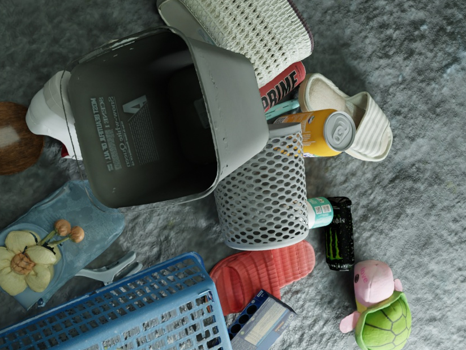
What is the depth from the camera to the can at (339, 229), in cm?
99.2
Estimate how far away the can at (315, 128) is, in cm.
90.6
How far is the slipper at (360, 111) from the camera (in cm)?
100.0
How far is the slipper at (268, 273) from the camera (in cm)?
91.5
